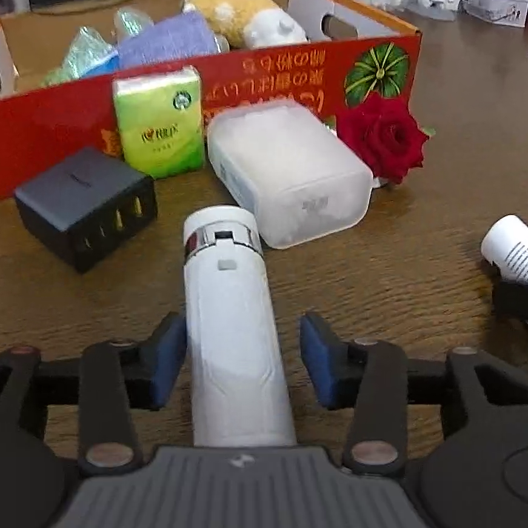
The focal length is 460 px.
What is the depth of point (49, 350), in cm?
18.3
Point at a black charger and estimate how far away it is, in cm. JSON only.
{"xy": [88, 206], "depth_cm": 21.2}
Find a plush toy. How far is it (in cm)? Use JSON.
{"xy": [243, 12], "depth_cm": 41.1}
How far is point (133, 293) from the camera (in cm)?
21.1
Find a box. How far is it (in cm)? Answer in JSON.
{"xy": [37, 142], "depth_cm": 24.9}
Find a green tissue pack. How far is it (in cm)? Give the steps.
Pixel: (161, 121)
Endpoints: (118, 133), (202, 118)
Apparent span = √((202 − 118)² + (133 − 118)²) = 85 px
Real span ≈ 4.9 cm
Depth = focal length × real span / apparent span = 460 × 4.9 / 85 = 26.5 cm
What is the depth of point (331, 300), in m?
0.208
